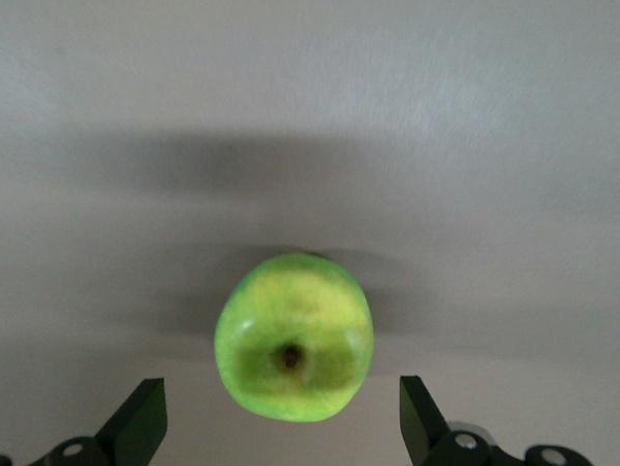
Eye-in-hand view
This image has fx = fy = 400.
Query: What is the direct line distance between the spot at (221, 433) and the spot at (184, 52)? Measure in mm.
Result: 238
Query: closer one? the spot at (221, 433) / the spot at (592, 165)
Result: spot at (592, 165)
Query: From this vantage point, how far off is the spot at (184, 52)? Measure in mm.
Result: 208
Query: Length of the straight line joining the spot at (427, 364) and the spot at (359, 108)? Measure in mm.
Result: 158
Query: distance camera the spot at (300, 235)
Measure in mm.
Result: 229
